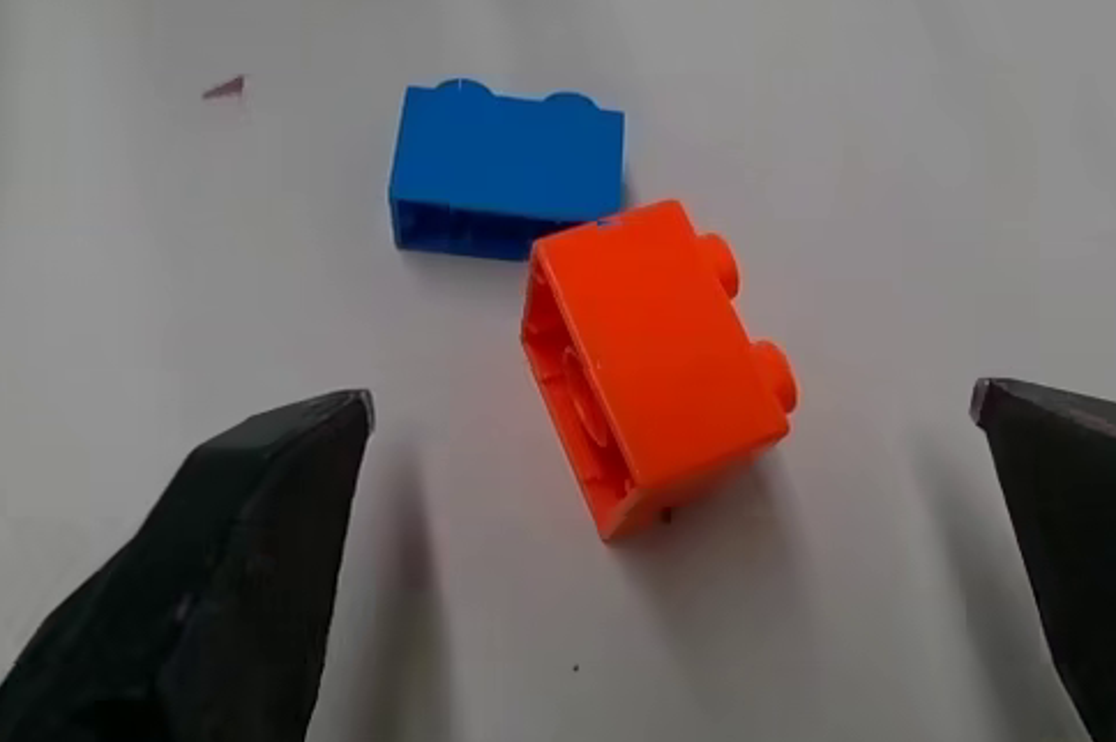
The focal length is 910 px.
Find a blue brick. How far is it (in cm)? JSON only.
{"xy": [506, 169], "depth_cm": 12.7}
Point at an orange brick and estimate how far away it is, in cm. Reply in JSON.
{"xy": [653, 360], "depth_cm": 10.2}
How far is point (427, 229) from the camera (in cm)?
13.4
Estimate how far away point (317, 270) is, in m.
0.134
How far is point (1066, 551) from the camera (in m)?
0.084
